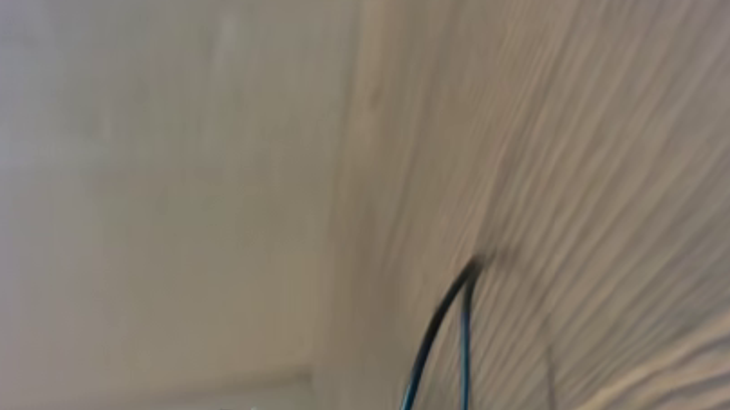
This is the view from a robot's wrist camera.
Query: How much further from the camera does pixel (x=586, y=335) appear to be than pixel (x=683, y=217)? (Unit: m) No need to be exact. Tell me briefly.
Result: In this image, pixel (x=586, y=335) is behind pixel (x=683, y=217) by roughly 0.06 m.
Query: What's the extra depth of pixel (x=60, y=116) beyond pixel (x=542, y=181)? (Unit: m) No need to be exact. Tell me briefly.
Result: Pixel (x=60, y=116) is farther from the camera than pixel (x=542, y=181) by 0.30 m.
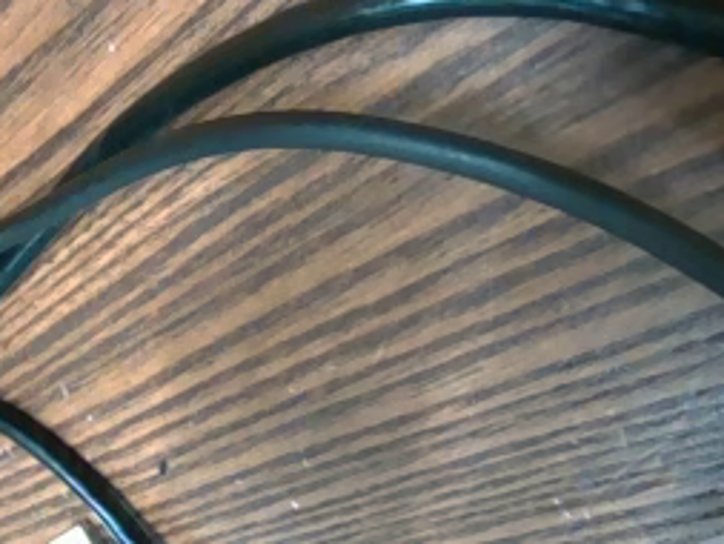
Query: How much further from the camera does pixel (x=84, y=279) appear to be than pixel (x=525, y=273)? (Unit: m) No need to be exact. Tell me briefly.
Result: In this image, pixel (x=84, y=279) is behind pixel (x=525, y=273) by roughly 0.03 m.
